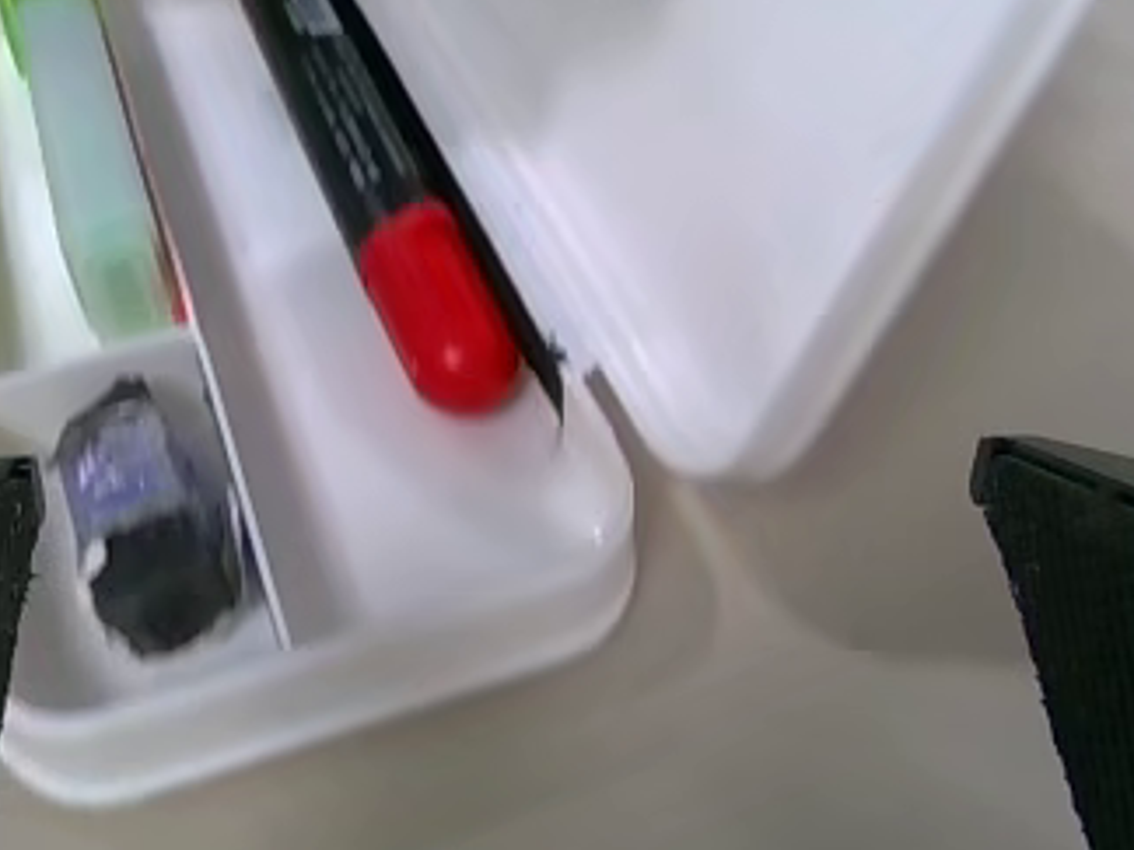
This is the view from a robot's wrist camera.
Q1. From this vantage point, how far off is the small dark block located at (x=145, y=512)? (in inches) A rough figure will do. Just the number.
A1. 8

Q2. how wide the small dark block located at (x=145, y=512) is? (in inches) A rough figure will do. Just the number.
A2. 1

